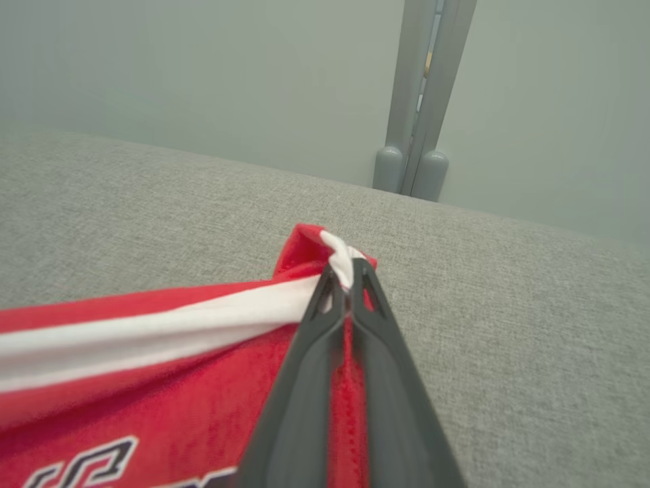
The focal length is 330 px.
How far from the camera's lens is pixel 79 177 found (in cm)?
20.6

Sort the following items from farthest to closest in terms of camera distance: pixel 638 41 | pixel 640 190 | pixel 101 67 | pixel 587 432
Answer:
pixel 101 67 → pixel 640 190 → pixel 638 41 → pixel 587 432

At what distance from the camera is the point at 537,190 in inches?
18.21

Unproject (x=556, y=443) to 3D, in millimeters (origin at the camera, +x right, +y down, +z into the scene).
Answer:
(75, 65, 104)

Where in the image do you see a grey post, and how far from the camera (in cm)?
(405, 95), 42.7 cm

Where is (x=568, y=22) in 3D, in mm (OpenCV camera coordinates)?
(256, -233, 330)

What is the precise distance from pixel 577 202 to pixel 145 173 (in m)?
0.531

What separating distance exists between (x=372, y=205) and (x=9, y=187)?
0.215m

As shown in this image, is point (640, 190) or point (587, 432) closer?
point (587, 432)

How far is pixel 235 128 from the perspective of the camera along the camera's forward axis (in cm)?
52.3

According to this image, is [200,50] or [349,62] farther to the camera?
[200,50]

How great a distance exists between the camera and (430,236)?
178mm

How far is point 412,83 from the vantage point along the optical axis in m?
0.414

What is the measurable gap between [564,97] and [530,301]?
1.173 ft

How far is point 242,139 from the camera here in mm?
533

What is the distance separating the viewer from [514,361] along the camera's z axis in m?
0.125

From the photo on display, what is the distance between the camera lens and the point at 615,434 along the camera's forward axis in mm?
106

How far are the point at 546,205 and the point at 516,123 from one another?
0.140 meters
